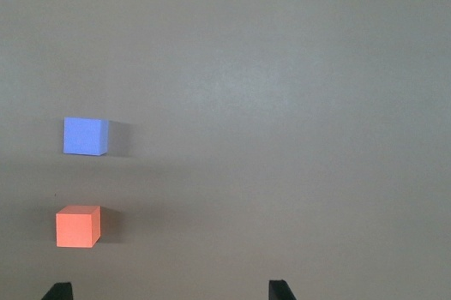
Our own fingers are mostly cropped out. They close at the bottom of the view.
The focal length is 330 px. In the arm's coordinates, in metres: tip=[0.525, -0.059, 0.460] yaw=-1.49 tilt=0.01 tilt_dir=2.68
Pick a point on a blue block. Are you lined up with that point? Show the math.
Blue block: at (85, 135)
Going straight down, the gripper lands at: (186, 166)
Gap right in the picture ≈ -0.166 m
Gap up in the picture ≈ 0.064 m
Picture right, in the arm's axes = (cos(yaw), sin(yaw)) = (cos(-1.49), sin(-1.49)) = (0.081, -0.997)
Picture up, in the arm's axes = (-sin(yaw), cos(yaw)) = (0.997, 0.081)
Move = gap right · picture right + gap up · picture up = -0.166 · (0.081, -0.997) + 0.064 · (0.997, 0.081) = (0.050, 0.171) m
Goal = tip + move = (0.525, -0.059) + (0.050, 0.171) = (0.575, 0.112) m
Distance to move = √(0.050² + 0.171²) = 0.178 m
Lined up (within 0.02 m)? 0.178 ≥ 0.02, so no
